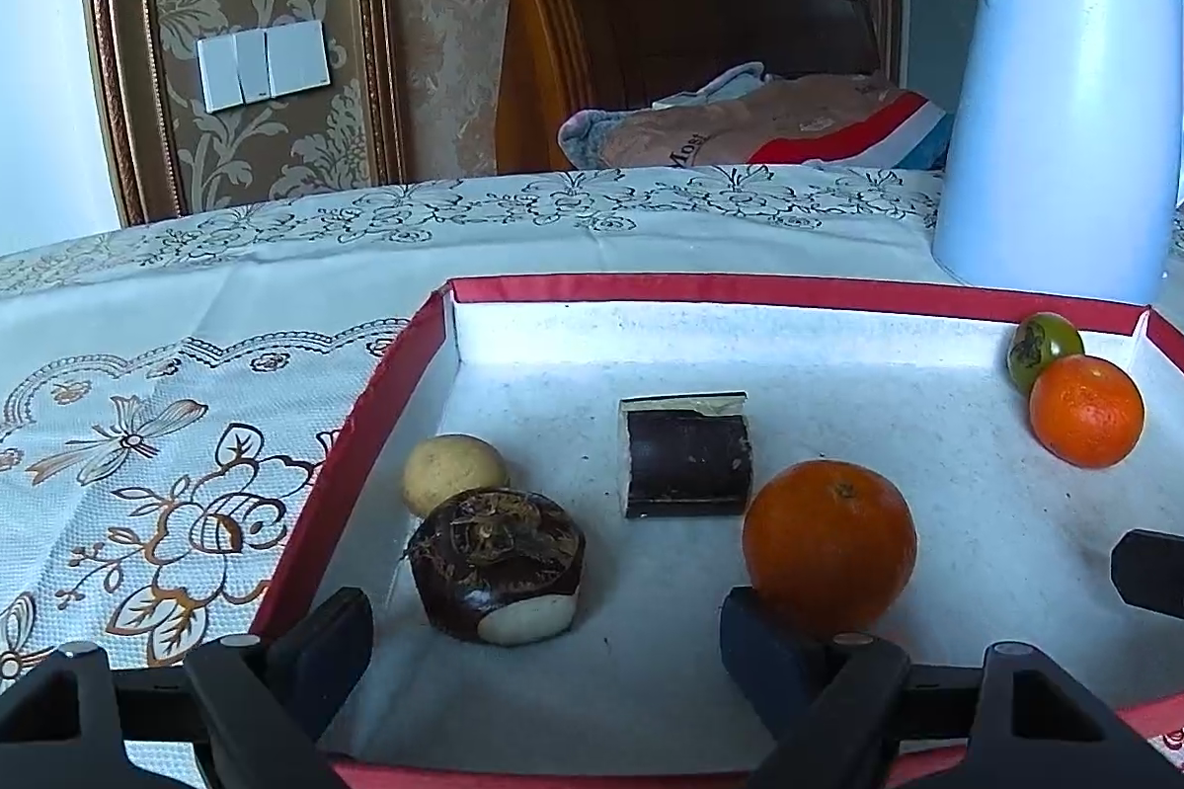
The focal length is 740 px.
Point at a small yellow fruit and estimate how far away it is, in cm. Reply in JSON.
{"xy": [454, 471], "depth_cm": 19.0}
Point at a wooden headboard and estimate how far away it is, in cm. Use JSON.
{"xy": [672, 34], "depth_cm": 124.3}
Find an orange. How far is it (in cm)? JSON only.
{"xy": [830, 545], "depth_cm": 15.3}
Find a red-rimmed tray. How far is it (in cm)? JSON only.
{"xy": [379, 410], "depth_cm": 21.0}
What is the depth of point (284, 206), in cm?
50.7
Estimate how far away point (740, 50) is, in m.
1.440
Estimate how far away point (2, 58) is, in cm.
55.6
